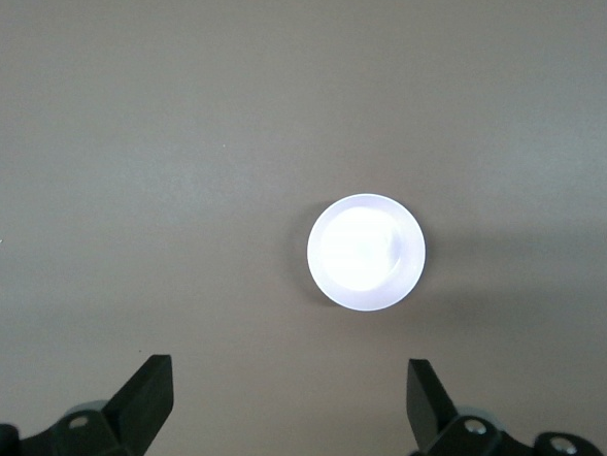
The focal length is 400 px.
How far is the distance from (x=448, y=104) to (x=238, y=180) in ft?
0.811

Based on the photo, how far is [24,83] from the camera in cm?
46.2

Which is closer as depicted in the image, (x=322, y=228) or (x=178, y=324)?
(x=322, y=228)

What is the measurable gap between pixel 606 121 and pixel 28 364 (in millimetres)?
715

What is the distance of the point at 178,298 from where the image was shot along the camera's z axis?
0.462m

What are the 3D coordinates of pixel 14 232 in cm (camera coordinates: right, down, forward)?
(-33.5, 0.6, 47.1)

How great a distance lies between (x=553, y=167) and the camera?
430mm

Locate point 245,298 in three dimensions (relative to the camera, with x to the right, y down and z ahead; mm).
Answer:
(-66, 81, 458)

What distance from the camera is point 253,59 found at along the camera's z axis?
17.51 inches

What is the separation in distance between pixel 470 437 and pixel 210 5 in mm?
480

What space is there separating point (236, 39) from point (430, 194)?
275 mm

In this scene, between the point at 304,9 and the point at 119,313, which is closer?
the point at 304,9

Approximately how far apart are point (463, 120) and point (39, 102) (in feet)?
1.569

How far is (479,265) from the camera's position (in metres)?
0.440

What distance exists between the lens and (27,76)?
1.514 feet

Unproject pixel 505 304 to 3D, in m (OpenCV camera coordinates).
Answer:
(0.227, 0.086, 0.439)

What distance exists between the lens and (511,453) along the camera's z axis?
0.100 metres

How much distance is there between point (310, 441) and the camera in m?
0.460

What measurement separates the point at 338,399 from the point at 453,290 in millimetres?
182

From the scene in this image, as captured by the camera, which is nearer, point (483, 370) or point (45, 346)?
point (483, 370)

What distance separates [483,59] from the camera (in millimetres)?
429
